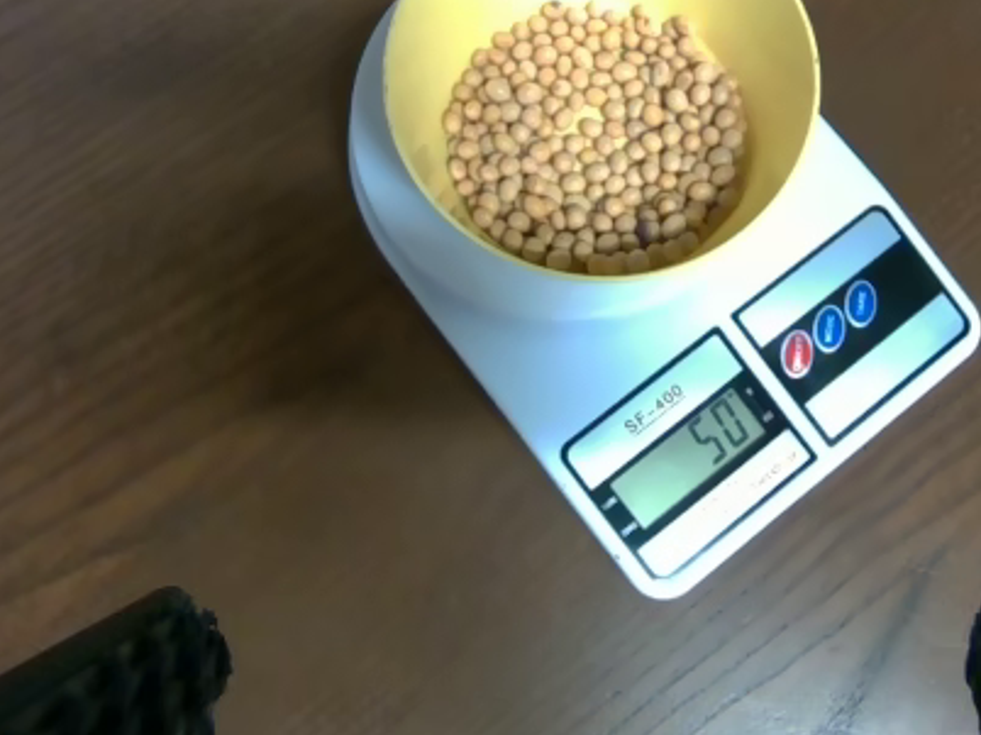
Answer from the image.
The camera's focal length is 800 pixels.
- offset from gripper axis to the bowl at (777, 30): right 5.3 centimeters; up 5.4 centimeters
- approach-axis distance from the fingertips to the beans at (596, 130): 18.7 centimeters
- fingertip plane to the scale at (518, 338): 16.5 centimeters
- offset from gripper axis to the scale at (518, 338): left 2.6 centimeters; down 3.9 centimeters
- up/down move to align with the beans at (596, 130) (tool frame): up 2.4 centimeters
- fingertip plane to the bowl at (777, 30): 18.0 centimeters
